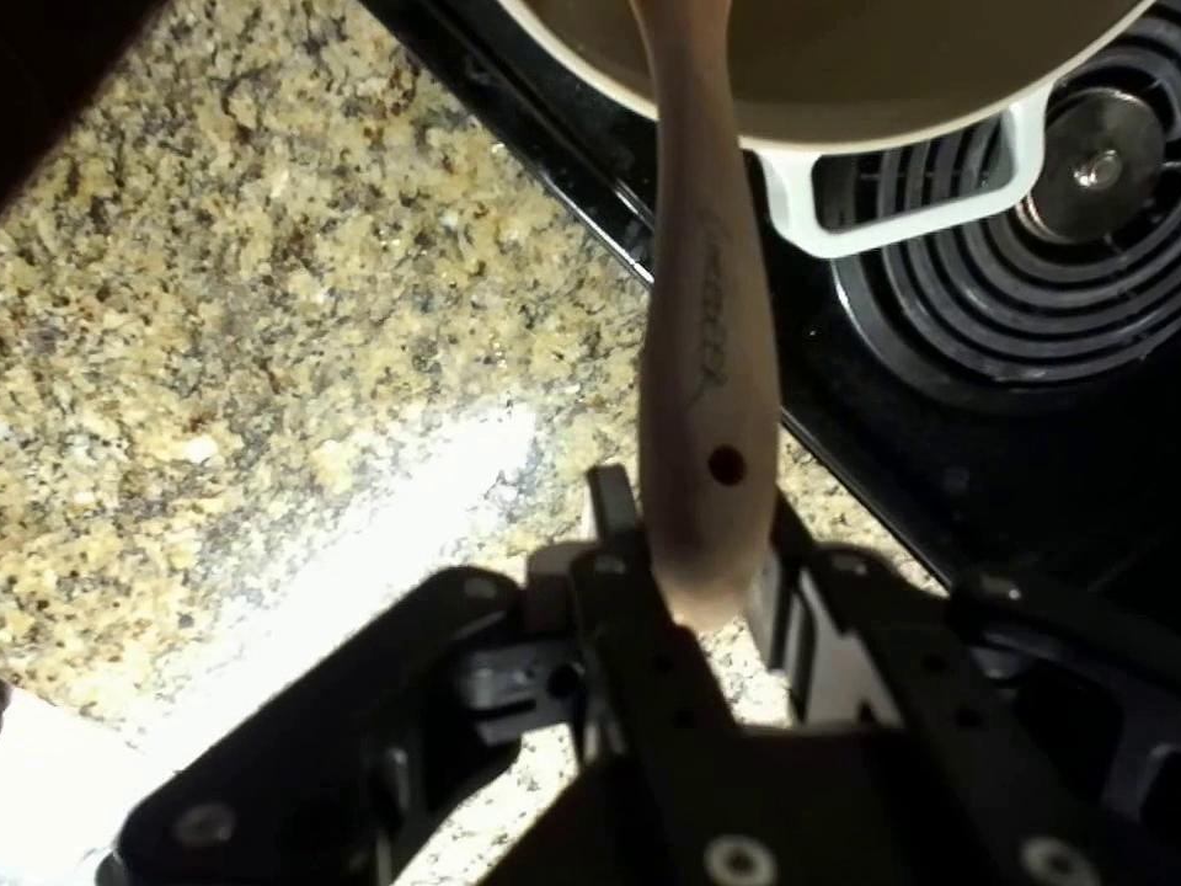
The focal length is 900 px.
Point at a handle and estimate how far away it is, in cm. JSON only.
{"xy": [709, 321], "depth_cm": 14.9}
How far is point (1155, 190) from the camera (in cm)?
39.0
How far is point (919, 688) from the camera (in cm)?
9.4
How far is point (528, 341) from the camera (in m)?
0.45
